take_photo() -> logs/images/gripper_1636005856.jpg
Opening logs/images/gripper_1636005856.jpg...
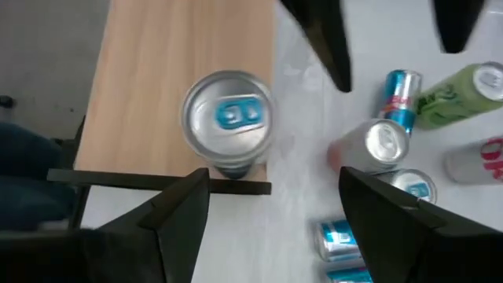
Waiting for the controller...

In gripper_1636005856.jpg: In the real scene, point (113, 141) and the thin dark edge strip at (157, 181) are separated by 8.0 cm, point to point.
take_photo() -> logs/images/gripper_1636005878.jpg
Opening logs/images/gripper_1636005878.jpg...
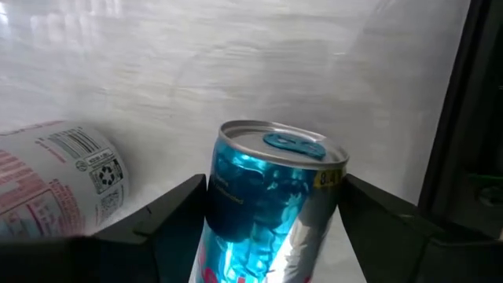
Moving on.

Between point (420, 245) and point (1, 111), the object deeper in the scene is point (1, 111).
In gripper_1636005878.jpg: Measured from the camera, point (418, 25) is 10.3 cm away.
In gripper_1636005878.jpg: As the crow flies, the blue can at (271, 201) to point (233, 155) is 1.9 cm.
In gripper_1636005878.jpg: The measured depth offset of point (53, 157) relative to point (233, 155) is 2.5 cm.
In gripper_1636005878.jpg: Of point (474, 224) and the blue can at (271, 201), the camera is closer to the blue can at (271, 201).
